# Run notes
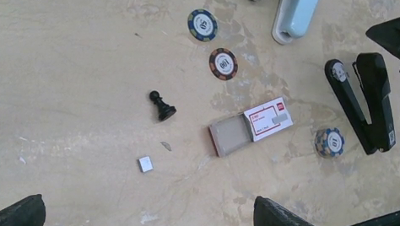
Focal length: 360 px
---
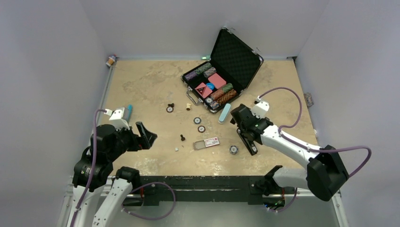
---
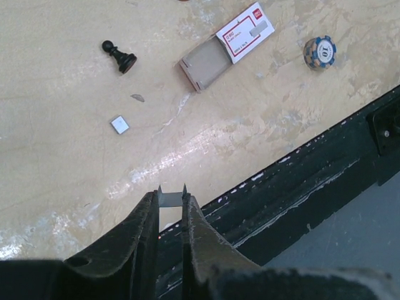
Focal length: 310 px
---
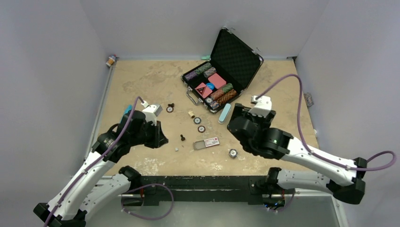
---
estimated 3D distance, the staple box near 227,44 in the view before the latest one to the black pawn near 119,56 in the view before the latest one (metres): 0.118
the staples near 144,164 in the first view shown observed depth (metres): 0.370
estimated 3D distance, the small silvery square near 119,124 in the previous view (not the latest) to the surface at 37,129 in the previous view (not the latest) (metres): 0.074
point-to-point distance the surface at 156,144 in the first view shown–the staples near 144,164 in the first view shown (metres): 0.026
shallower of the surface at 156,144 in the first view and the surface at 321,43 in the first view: surface at 156,144 in the first view
